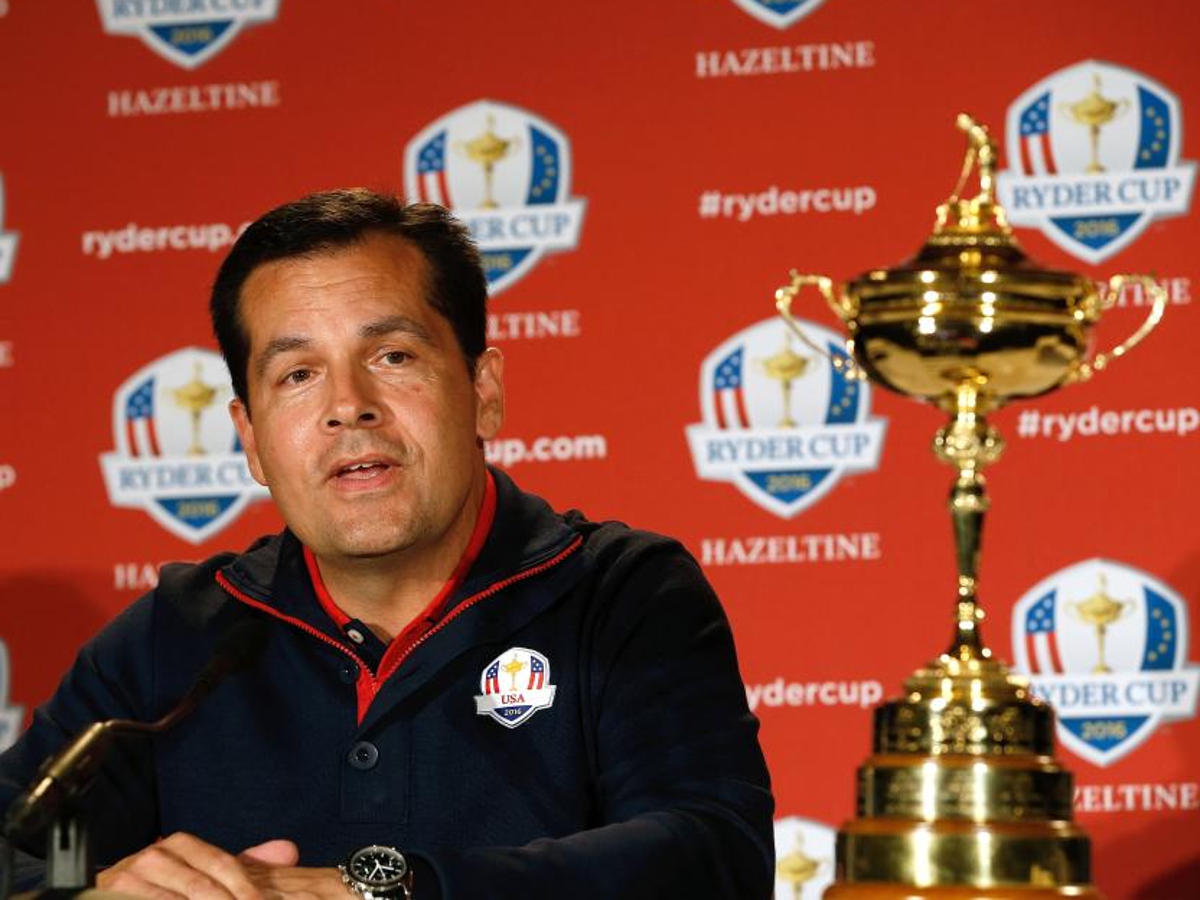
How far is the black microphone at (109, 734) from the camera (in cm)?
440.0
